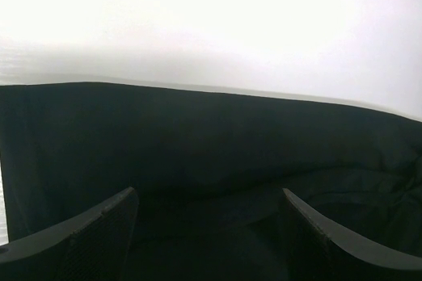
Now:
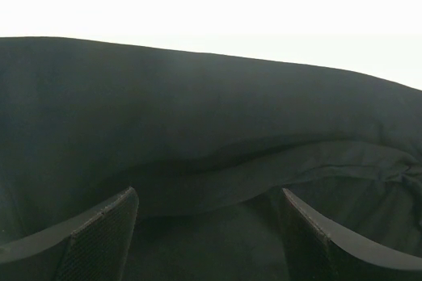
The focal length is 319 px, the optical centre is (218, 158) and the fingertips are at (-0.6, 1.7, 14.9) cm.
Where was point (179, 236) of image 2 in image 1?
[190, 255]
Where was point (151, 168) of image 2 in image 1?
[168, 192]
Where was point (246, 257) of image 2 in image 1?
[253, 277]
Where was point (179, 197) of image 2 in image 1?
[192, 219]
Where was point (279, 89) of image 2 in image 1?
[286, 123]
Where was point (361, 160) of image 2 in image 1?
[362, 185]
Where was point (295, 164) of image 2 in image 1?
[300, 189]
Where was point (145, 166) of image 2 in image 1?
[163, 191]
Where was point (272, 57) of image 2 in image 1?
[280, 95]
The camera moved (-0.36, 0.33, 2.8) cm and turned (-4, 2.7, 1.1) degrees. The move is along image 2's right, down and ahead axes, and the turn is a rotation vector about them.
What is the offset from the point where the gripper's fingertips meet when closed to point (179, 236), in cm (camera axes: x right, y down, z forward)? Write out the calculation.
Same point in image 1: (190, 255)
Lens distortion: small
Without the rotation = (190, 255) rotated by (4, -2.7, -1.1) degrees = (177, 232)
Parallax in y = 232 - 236 = -4 px, too small to triangulate
Depth by eye ~ 23.7 cm
Right of the camera = (x - centre x) * depth / focal length = (179 - 218) * 23.7 / 319 = -2.9 cm
Down from the camera = (y - centre y) * depth / focal length = (236 - 158) * 23.7 / 319 = 5.8 cm
Offset = (right, down, depth) - fingertips = (-2.9, 5.8, 23.7) - (-0.6, 1.7, 14.9) = (-2.3, 4.1, 8.8) cm
Would the fingertips close on that exact spot? no
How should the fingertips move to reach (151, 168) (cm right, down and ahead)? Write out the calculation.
Same point in image 1: (168, 192)
Lens distortion: small
Without the rotation = (168, 192) rotated by (4, -2.7, -1.1) degrees = (153, 171)
Parallax in y = 171 - 168 = 3 px, too small to triangulate
Depth by eye ~ 21.7 cm
Right of the camera = (x - centre x) * depth / focal length = (151 - 218) * 21.7 / 319 = -4.6 cm
Down from the camera = (y - centre y) * depth / focal length = (168 - 158) * 21.7 / 319 = 0.7 cm
Offset = (right, down, depth) - fingertips = (-4.6, 0.7, 21.7) - (-0.6, 1.7, 14.9) = (-4.0, -1.0, 6.8) cm
Would the fingertips close on that exact spot? no
